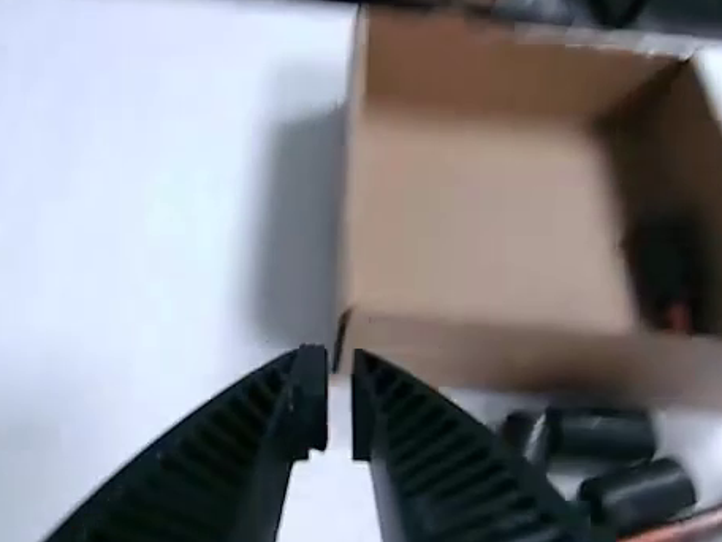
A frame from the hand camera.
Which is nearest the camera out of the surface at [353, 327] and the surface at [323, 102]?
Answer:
the surface at [353, 327]
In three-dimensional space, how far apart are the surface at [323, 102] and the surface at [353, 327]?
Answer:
15.4 cm
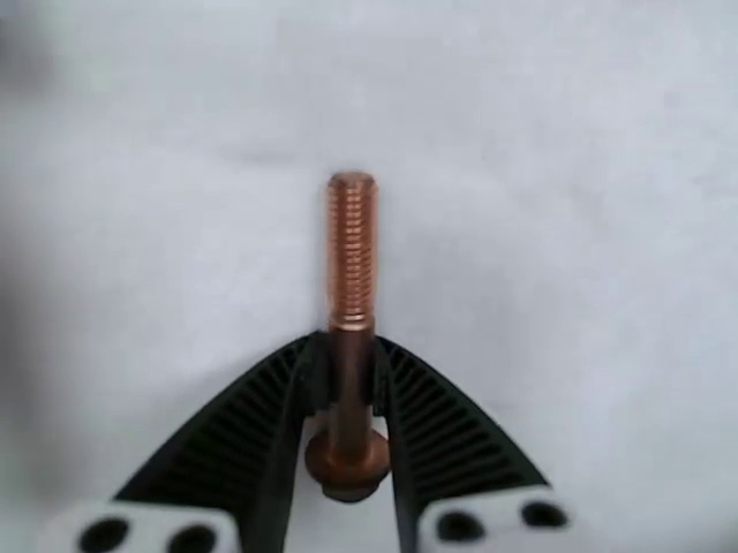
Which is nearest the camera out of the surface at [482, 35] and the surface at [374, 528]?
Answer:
the surface at [482, 35]
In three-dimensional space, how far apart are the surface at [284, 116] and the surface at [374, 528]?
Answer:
12.6 cm
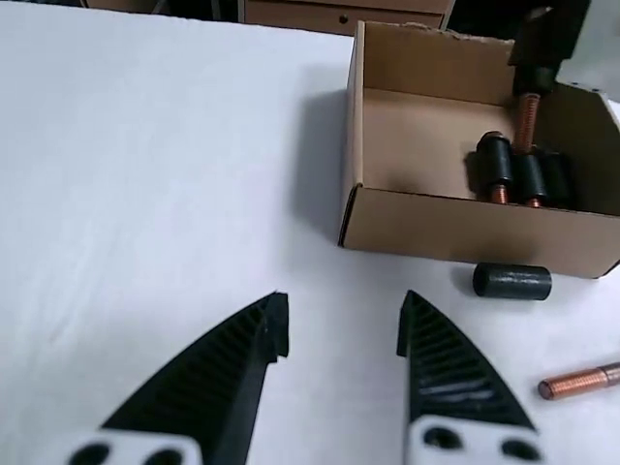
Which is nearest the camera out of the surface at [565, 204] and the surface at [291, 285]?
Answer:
the surface at [291, 285]
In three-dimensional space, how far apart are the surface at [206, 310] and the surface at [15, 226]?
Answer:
11.9 cm
